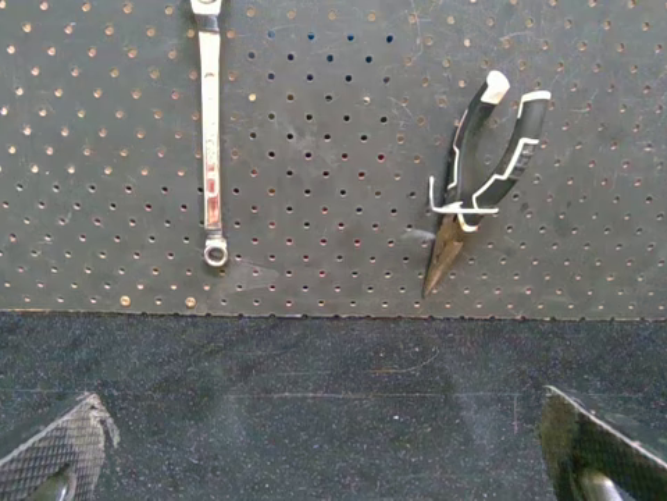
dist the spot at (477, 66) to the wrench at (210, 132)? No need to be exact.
19 cm
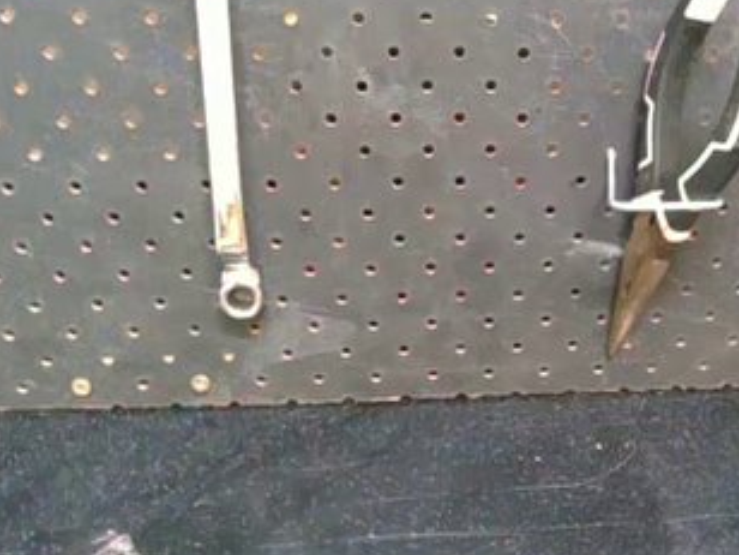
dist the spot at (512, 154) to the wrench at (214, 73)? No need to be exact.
12 cm
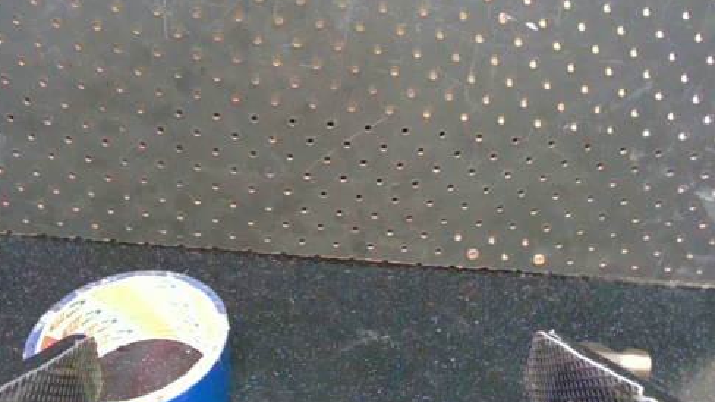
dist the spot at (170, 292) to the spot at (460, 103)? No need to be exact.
22 cm
